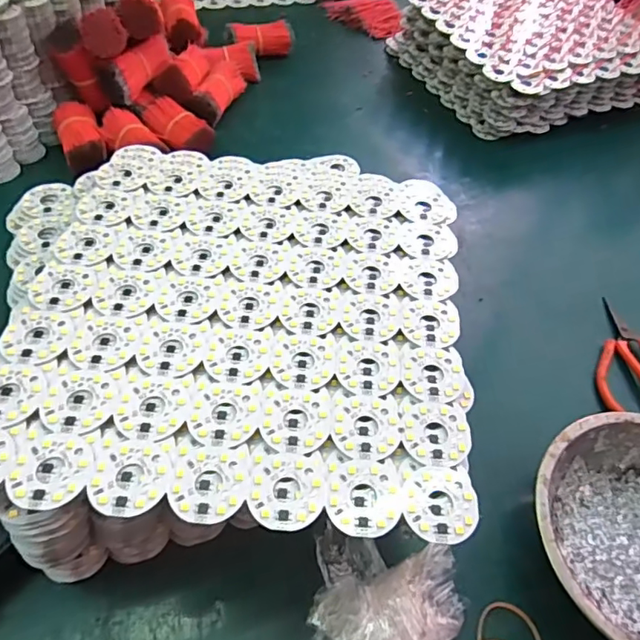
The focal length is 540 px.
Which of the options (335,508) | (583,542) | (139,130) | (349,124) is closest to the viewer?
(335,508)

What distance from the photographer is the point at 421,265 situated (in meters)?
0.298

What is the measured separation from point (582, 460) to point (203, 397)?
0.224 m

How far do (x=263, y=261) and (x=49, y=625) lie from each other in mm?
208

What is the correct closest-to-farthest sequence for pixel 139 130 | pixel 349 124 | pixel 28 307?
pixel 28 307 < pixel 139 130 < pixel 349 124

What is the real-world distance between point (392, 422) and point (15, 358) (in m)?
0.170

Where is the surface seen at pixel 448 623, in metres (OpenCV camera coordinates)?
(0.062, 0.146, 0.260)

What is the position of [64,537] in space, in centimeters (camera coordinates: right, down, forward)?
(-10.6, 9.0, 23.2)

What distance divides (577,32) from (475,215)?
244mm

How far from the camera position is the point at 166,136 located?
1.586ft

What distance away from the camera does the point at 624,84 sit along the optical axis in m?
0.542

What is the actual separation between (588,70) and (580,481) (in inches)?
15.59

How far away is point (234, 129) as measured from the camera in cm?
52.5

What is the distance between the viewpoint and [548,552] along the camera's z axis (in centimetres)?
26.3

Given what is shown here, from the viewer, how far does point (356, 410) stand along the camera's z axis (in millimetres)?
239

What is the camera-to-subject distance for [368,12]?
665 mm

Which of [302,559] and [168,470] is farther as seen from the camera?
[302,559]

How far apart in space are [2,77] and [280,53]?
28.3 cm

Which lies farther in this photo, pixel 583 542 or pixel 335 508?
pixel 583 542

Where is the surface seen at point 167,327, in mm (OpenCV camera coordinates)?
(-73, 4, 262)

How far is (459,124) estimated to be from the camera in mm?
554

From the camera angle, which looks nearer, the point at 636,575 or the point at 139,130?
the point at 636,575

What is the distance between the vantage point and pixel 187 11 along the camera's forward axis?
545 mm
